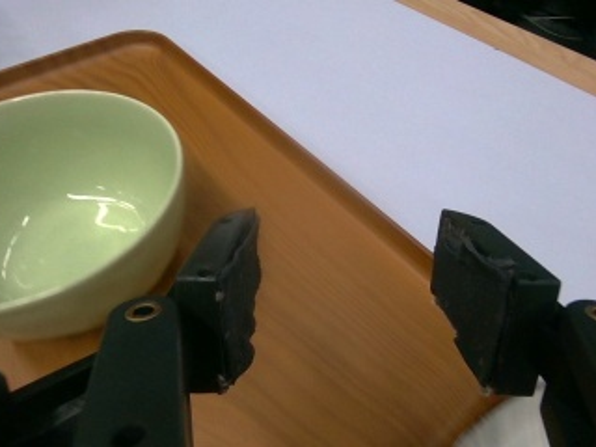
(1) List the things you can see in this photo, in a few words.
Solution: Green bowl, wooden tray, white surface, black gripper fingers
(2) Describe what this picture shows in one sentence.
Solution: A light green bowl sits on a brown wooden tray on a white surface, with two black gripper fingers in the foreground.
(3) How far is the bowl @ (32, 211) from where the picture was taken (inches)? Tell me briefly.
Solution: The camera sees the bowl @ (32, 211) at a depth of 8.7 inches.
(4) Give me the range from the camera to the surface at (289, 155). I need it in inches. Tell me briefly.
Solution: Relative to the camera, the surface at (289, 155) sits at a depth of 10.4 inches.
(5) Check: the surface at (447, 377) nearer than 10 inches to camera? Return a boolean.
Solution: True
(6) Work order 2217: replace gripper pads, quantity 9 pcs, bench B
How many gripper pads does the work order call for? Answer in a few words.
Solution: 9 pcs
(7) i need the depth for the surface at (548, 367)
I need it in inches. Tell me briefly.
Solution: From the viewpoint of this photo, the surface at (548, 367) is 2.7 inches away.
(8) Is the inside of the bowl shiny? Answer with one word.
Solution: Yes
